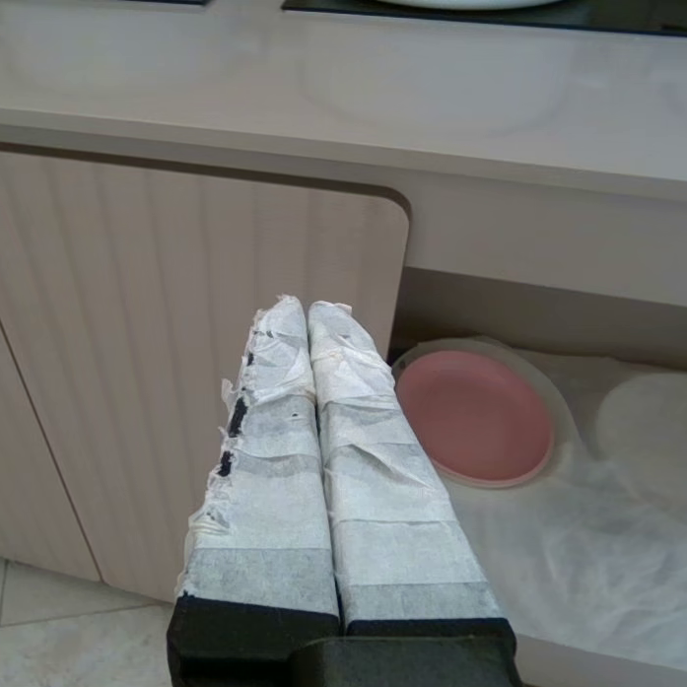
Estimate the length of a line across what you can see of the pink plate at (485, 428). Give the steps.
True size ≈ 20.0 cm
Opposite edges: (441, 352), (517, 484)
Apparent size = √((517 - 441)² + (484 - 352)²) = 152 px
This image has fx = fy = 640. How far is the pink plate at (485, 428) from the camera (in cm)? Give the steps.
Depth = focal length · true size / apparent size = 640 · 20.0 / 152 = 84.2 cm
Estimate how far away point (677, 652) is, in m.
0.790
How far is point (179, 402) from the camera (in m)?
0.691
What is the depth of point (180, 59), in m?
0.567
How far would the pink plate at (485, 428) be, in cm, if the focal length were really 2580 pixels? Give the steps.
Depth = focal length · true size / apparent size = 2580 · 20.0 / 152 = 339.5 cm
